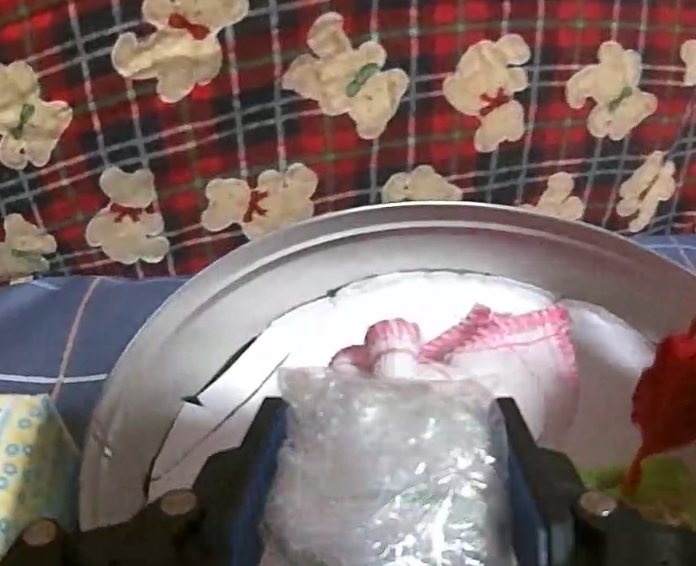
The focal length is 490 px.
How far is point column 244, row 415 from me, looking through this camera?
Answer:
0.208 m.
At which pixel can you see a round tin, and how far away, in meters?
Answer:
column 146, row 380, 0.162 m
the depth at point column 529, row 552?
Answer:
0.074 m.
